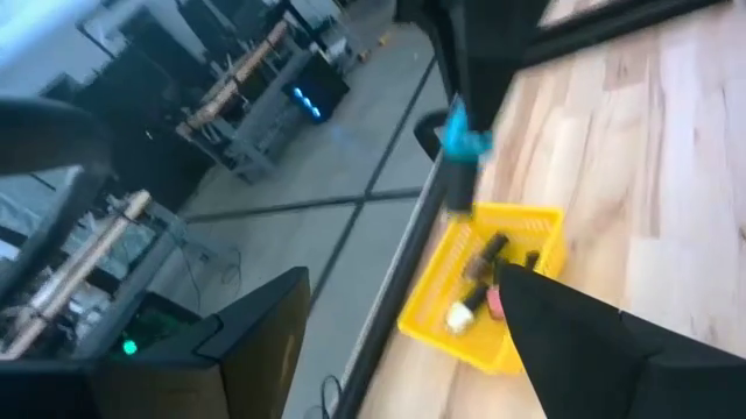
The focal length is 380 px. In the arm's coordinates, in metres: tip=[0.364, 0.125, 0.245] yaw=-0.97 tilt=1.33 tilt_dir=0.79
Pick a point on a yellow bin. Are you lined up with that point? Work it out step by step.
Yellow bin: pixel (529, 225)
Where the gripper would land if lowered straight down: below the image
Offset right in the image ≈ 0.021 m
Offset up in the image ≈ 0.207 m
Image right, in the arm's axes = (cos(yaw), sin(yaw)) = (cos(-0.97), sin(-0.97)) = (0.565, -0.825)
Image up, in the arm's axes = (-sin(yaw), cos(yaw)) = (0.825, 0.565)
Move = offset right * image right + offset up * image up = 0.021 * (0.565, -0.825) + 0.207 * (0.825, 0.565) = (0.183, 0.100) m
Target = tip + move = (0.364, 0.125) + (0.183, 0.100) = (0.547, 0.225) m
Length of the move = sqrt(0.183^2 + 0.100^2) = 0.209 m
Lined up (within 0.02 m)? 0.209 >= 0.02, so no
